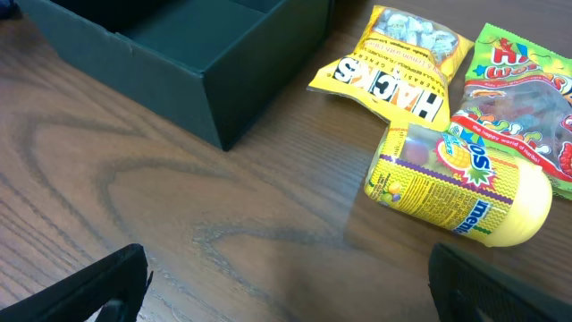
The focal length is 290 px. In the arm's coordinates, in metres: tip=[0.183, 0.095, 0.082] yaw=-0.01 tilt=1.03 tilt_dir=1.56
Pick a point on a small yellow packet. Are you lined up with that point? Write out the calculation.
Small yellow packet: pixel (394, 75)
Where the gripper would land if lowered vertically: (284, 306)
Error right in the image: about 0.088 m
Error up in the image: about 0.163 m
Image right, in the arm's axes = (cos(yaw), sin(yaw)) = (cos(-0.01), sin(-0.01)) = (1.000, -0.010)
Image up, in the arm's axes = (-sin(yaw), cos(yaw)) = (0.010, 1.000)
Move = error right * image right + error up * image up = 0.088 * (1.000, -0.010) + 0.163 * (0.010, 1.000) = (0.090, 0.162) m
New position = tip + move = (0.183, 0.095) + (0.090, 0.162) = (0.273, 0.257) m
Distance to move = sqrt(0.090^2 + 0.162^2) = 0.185 m
Lined up (within 0.02 m)? 0.185 >= 0.02, so no
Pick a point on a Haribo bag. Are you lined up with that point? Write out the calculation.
Haribo bag: pixel (513, 117)
Where the gripper would land if lowered vertically: (284, 306)
Error right in the image: about 0.176 m
Error up in the image: about 0.128 m
Image right, in the arm's axes = (cos(yaw), sin(yaw)) = (cos(-0.01), sin(-0.01)) = (1.000, -0.010)
Image up, in the arm's axes = (-sin(yaw), cos(yaw)) = (0.010, 1.000)
Move = error right * image right + error up * image up = 0.176 * (1.000, -0.010) + 0.128 * (0.010, 1.000) = (0.177, 0.126) m
New position = tip + move = (0.183, 0.095) + (0.177, 0.126) = (0.360, 0.221) m
Distance to move = sqrt(0.177^2 + 0.126^2) = 0.217 m
Lined up (within 0.02 m)? 0.217 >= 0.02, so no
